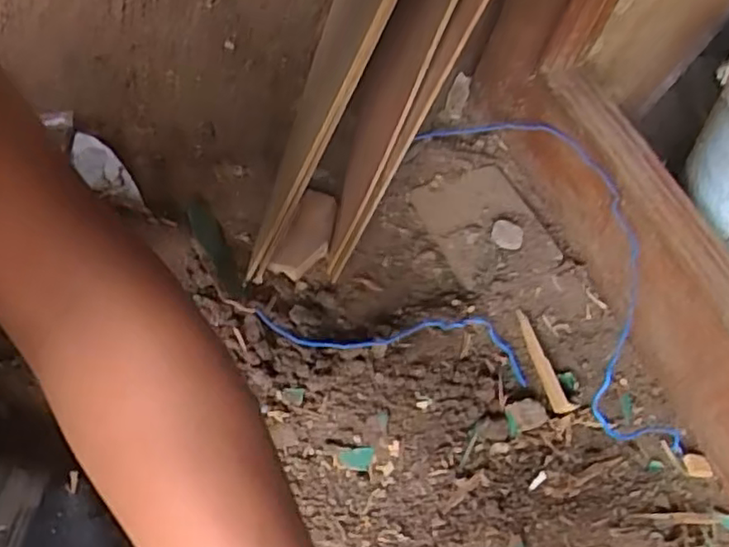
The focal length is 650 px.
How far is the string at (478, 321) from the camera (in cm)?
50.0
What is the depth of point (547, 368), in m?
0.47
